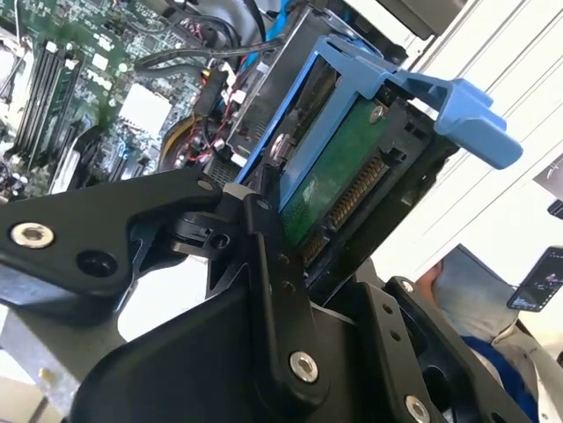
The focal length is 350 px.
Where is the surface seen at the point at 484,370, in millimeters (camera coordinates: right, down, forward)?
(55, 44, 94)

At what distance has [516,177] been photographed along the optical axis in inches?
17.51

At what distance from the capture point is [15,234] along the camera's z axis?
6.3cm

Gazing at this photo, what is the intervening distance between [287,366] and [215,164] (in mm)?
313

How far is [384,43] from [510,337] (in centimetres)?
98.0

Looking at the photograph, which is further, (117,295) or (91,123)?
(91,123)

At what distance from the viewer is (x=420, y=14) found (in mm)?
203

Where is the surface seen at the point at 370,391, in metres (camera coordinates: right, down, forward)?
(0.020, 0.040, 0.077)

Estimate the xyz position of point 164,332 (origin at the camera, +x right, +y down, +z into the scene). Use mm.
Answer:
(-22, 23, 67)

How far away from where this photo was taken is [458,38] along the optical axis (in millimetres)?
361

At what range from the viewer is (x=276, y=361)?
64 millimetres

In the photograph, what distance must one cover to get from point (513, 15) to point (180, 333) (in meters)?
0.438

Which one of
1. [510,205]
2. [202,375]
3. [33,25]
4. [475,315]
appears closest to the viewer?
[202,375]

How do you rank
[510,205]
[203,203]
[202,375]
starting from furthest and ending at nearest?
[510,205] → [203,203] → [202,375]

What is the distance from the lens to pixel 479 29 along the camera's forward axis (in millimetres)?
356

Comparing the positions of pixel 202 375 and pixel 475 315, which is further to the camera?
pixel 475 315

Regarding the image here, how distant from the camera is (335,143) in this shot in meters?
0.117

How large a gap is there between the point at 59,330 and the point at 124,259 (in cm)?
1.6

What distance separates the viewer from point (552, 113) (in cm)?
39.9

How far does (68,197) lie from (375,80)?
8.8cm

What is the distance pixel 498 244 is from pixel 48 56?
28.88 inches

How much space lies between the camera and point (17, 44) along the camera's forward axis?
1.129ft

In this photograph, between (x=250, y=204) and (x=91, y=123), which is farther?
(x=91, y=123)
